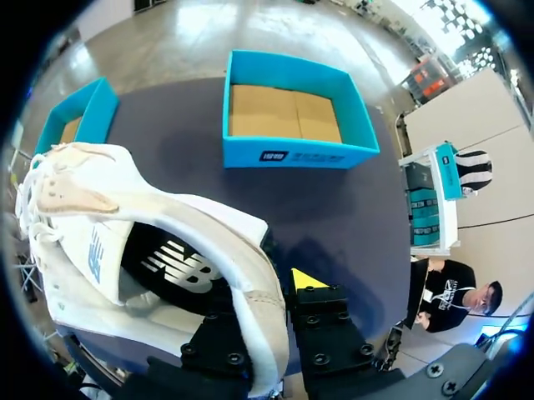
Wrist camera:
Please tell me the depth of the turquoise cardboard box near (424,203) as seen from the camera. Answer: about 41.4 in
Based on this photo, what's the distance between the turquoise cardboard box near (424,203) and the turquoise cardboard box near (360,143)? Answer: about 44.3 in
